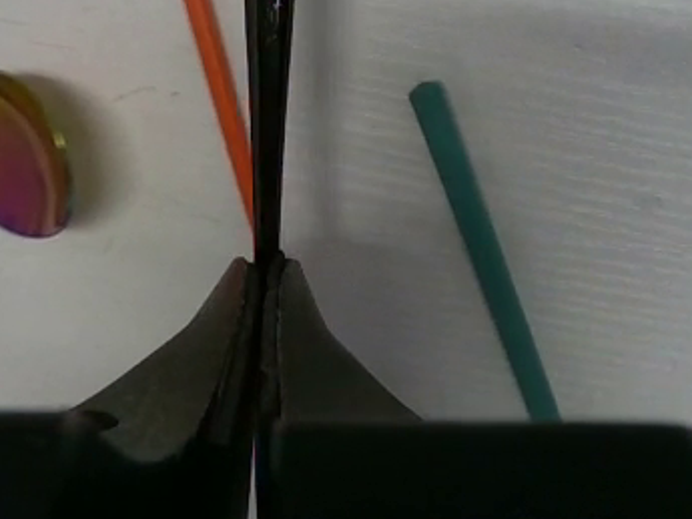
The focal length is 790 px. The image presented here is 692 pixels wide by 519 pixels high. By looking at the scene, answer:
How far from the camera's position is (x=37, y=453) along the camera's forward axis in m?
0.033

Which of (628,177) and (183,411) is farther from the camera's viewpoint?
(628,177)

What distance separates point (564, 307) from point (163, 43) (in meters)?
0.104

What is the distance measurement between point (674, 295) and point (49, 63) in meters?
0.147

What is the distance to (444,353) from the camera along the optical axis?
181mm

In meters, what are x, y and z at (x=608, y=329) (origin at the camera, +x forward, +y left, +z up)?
(0.172, -0.056, -0.015)

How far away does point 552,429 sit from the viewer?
3.6 cm

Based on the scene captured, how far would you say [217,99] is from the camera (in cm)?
16.9

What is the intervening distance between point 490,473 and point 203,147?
150 millimetres

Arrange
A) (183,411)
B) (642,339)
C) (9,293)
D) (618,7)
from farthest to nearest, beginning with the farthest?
(9,293) → (642,339) → (618,7) → (183,411)

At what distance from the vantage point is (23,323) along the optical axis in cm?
20.1

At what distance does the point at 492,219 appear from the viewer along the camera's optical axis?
16.8 centimetres

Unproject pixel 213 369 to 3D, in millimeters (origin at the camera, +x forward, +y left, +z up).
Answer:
(93, 16, -13)

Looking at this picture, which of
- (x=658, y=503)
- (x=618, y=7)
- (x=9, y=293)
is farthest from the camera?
(x=9, y=293)

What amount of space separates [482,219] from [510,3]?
0.147 feet

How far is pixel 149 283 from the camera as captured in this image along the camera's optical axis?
190 millimetres

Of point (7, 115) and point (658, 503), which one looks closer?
point (658, 503)

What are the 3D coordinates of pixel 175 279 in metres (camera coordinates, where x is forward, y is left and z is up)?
(0.188, 0.041, -0.005)

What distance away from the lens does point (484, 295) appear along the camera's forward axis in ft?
0.572

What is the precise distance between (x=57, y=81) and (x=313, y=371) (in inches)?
4.64

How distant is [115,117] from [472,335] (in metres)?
0.095

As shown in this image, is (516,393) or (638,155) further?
(516,393)

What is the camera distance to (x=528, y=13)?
153 mm
